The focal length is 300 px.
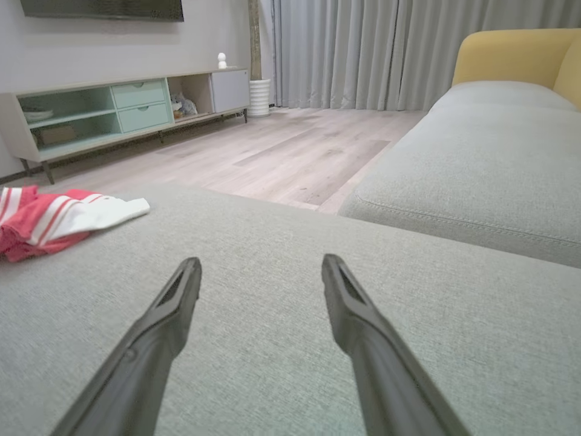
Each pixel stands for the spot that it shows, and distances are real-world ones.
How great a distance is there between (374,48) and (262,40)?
4.077ft

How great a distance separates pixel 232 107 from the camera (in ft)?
9.32

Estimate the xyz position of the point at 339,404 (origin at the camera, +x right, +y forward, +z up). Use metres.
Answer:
(0.026, 0.154, -0.099)

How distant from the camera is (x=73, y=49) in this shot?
189.7 centimetres

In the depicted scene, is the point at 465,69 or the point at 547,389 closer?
the point at 547,389

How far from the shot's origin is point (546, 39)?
2.09m

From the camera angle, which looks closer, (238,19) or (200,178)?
(200,178)

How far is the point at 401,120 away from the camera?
2935 mm

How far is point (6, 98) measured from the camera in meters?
1.41

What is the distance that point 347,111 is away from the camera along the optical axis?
353.7 cm

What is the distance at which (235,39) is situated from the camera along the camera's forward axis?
3200mm

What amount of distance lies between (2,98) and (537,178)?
2198 millimetres

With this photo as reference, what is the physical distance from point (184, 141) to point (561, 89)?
2.52 m

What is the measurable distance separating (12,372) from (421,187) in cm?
55.5

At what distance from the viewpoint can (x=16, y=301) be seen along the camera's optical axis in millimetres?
231

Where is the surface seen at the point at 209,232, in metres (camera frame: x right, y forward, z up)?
(-0.092, 0.331, -0.017)

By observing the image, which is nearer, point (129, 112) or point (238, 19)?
point (129, 112)
